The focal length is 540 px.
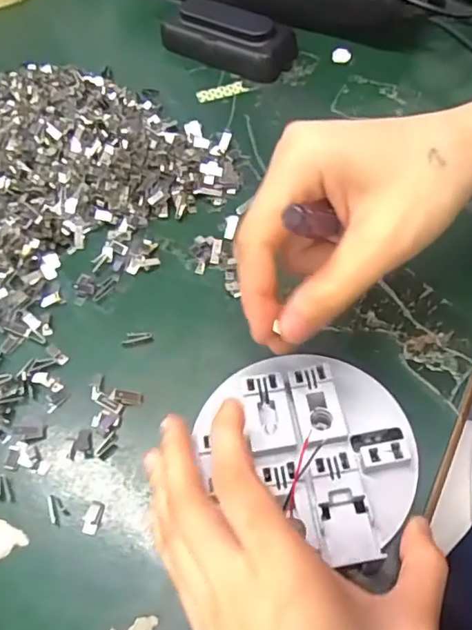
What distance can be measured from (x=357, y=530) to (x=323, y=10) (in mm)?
386

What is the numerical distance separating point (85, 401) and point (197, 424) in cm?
7.0

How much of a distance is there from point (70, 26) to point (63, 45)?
21 mm

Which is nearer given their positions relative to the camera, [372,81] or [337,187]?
[337,187]

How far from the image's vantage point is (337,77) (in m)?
0.42

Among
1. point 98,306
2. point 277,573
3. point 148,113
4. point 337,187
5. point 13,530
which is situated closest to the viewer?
point 277,573

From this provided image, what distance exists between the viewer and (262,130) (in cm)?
39.0

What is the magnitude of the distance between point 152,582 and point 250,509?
7.6cm

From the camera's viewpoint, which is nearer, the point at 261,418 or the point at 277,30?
the point at 261,418

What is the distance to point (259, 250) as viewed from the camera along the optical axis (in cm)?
21.4

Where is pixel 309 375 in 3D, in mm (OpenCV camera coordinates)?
(36, 29, 259)

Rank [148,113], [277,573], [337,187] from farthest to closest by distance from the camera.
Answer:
1. [148,113]
2. [337,187]
3. [277,573]

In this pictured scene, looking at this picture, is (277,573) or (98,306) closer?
(277,573)

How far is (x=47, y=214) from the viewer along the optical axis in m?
0.34

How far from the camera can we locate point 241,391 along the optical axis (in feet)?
0.85

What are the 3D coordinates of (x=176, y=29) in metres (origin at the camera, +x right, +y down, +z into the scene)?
(-0.046, -0.223, 0.437)

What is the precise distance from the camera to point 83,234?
34.7 centimetres

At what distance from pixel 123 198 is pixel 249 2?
221mm

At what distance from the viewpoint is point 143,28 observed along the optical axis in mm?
499

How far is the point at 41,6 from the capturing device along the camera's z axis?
22.36 inches

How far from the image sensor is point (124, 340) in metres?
0.30

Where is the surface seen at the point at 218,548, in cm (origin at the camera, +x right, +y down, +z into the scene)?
(-0.6, 8.6, 19.4)
